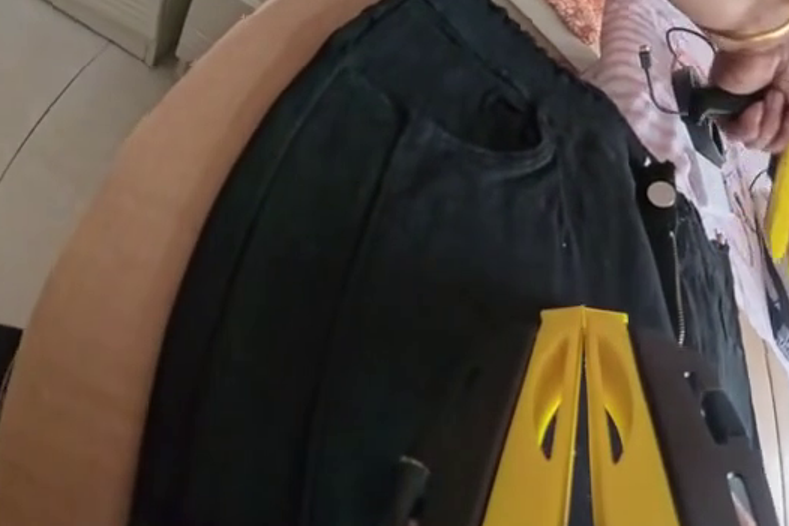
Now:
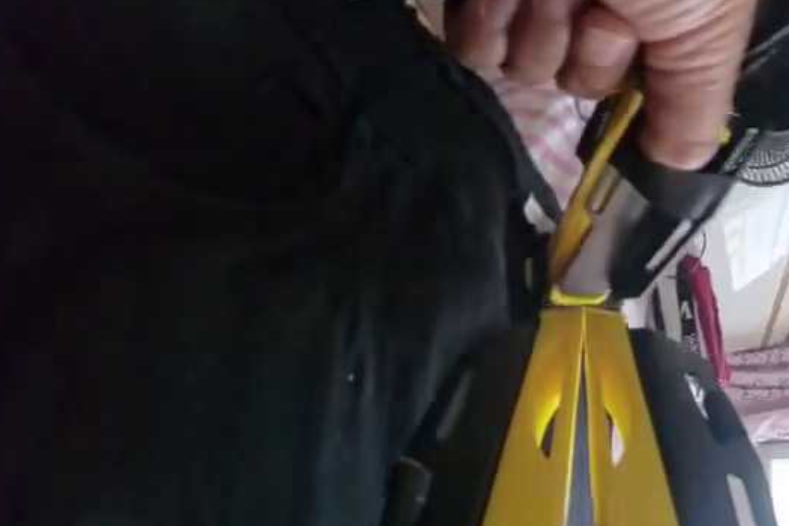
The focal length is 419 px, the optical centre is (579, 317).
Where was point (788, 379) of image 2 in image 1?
out of view
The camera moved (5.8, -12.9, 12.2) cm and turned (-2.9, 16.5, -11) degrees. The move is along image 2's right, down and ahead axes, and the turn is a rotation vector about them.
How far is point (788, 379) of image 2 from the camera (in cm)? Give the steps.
Match in image 1: out of view, so can't triangulate
Depth by eye ≈ 296.5 cm
